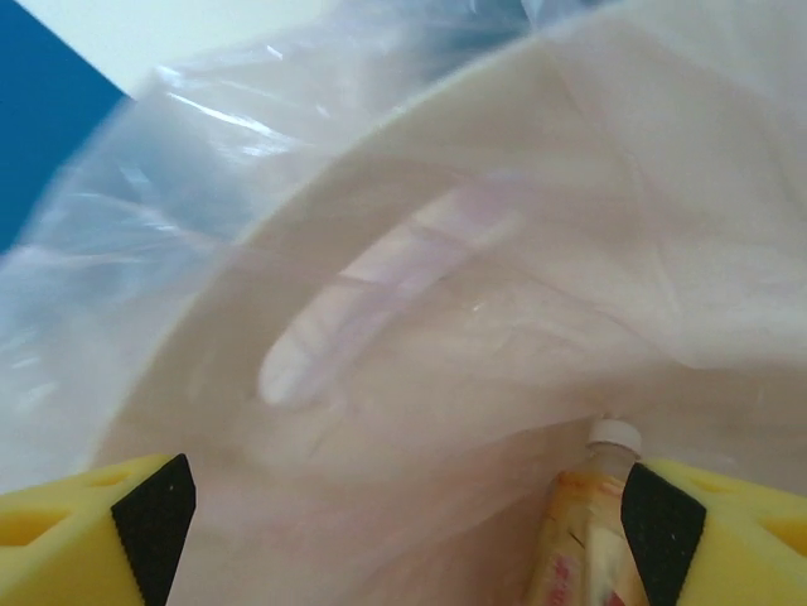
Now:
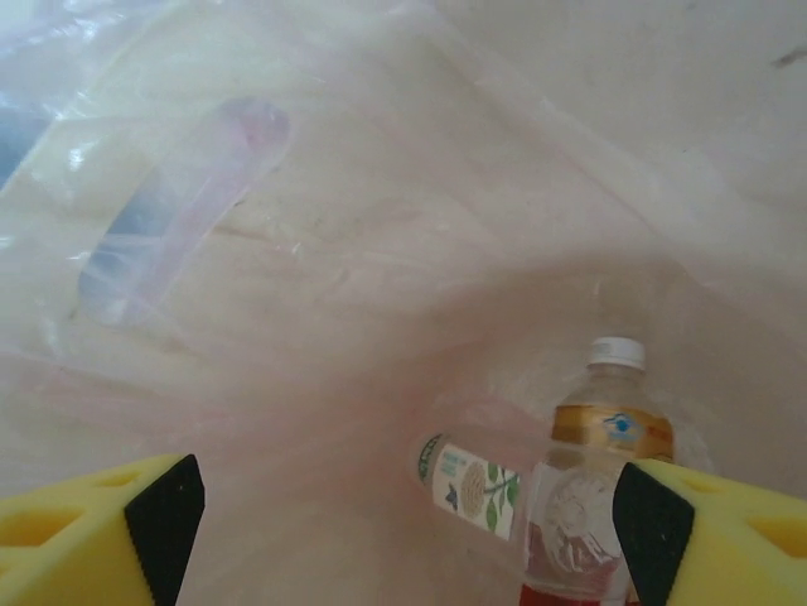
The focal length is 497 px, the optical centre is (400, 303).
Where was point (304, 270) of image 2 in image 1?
[476, 335]
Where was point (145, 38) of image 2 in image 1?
[449, 88]
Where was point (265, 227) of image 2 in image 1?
[460, 290]
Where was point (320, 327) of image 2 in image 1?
[468, 391]
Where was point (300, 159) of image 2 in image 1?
[527, 228]
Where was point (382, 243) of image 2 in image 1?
[559, 316]
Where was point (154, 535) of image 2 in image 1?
on the gripper
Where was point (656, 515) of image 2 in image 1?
on the gripper
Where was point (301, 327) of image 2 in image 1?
[452, 391]
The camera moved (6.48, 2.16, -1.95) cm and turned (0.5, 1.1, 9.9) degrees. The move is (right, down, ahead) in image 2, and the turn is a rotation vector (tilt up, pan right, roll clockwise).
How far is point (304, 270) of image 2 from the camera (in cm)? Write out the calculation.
In image 1: (476, 335)
Lens distortion: small
Without the rotation = (476, 335) rotated by (-0.5, -1.1, -9.9) degrees = (471, 327)
Disparity in x = 471 - 304 = 167 px
Pixels from centre = 471 - 400 = 71 px
Depth = (focal length * move right - pixels from centre * move ahead) / disparity = (497 * 6.48 - 71 * (-1.95)) / 167 = (3220.56 - (-138.45)) / 167 = 3359.01 / 167 = 20.1 cm
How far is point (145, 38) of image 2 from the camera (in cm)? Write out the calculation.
In image 1: (449, 88)
Lens distortion: small
Without the rotation = (449, 88) rotated by (-0.5, -1.1, -9.9) degrees = (402, 89)
Disparity in x = 402 - 145 = 257 px
Pixels from centre = 402 - 400 = 2 px
Depth = (focal length * move right - pixels from centre * move ahead) / disparity = (497 * 6.48 - 2 * (-1.95)) / 257 = (3220.56 - (-3.9)) / 257 = 3224.46 / 257 = 12.5 cm
